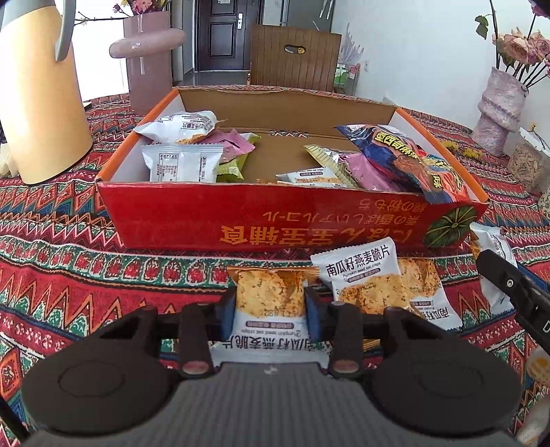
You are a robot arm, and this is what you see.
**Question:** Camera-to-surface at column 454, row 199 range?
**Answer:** From where the picture was taken, the surface at column 454, row 199 is about 6.1 inches away.

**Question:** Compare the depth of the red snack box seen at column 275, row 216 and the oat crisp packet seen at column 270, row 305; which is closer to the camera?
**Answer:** Depth-wise, of the red snack box seen at column 275, row 216 and the oat crisp packet seen at column 270, row 305, the nearer is the oat crisp packet.

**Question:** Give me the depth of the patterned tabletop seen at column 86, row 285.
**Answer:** The distance from the camera to the patterned tabletop seen at column 86, row 285 is 6.3 inches.

